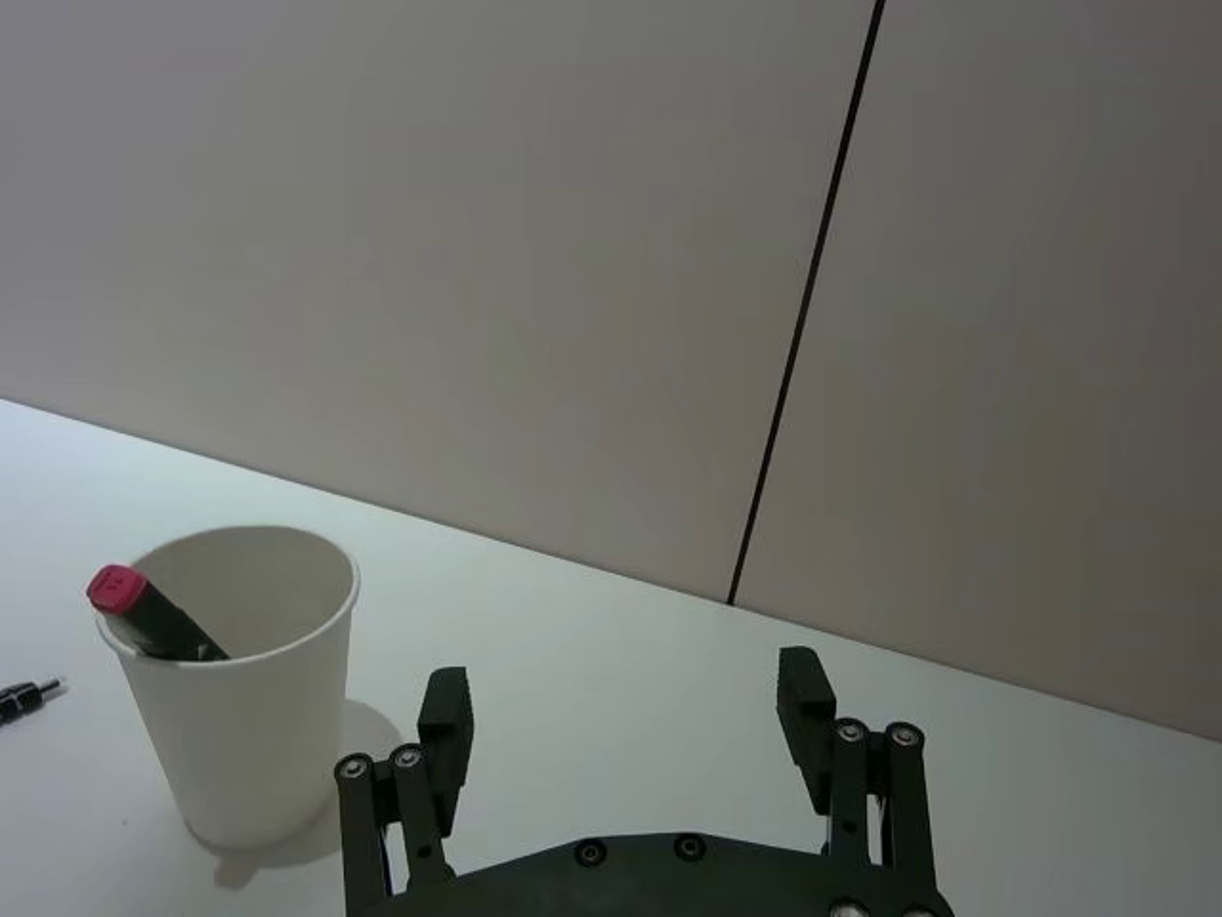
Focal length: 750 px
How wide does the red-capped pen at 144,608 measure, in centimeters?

2.3 centimeters

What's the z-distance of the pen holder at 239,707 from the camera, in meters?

0.316 meters

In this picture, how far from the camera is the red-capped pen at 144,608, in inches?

11.0 inches

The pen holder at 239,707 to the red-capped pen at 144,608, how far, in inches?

2.5 inches

